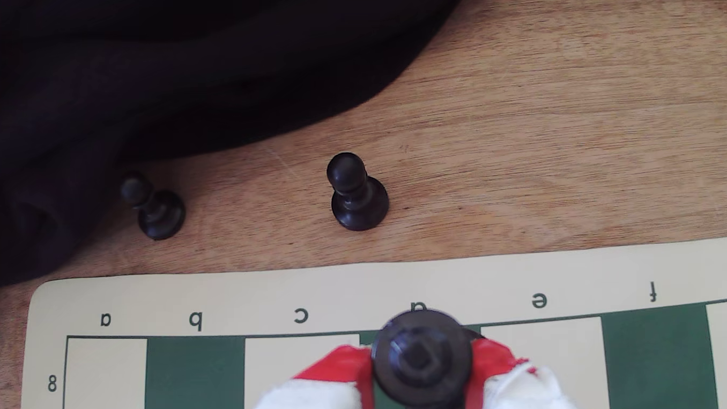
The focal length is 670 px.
Question: how far apart the board seen at 254,295 and the wooden table seen at 644,122
(Unit: mm)
Answer: 148 millimeters

Question: Next, the distance between the dark cloth seen at 87,67 and point 413,385. (Unit: mm)
Answer: 145 millimeters

Question: If I'm looking through this camera, how far away is the wooden table seen at 644,122 in mm?
Answer: 218 millimeters

Question: What distance is there between point 457,243 and point 477,284 in mm?
Answer: 16 millimeters

Question: What depth would a depth sensor at the camera report for the board seen at 254,295 in mm?
Answer: 213 millimeters

Question: What's the range from the camera to point 477,284 in mm?
Answer: 202 millimeters

Question: How far away does the dark cloth seen at 87,67 sit from the point where this was shot in mm?
Answer: 190 millimeters

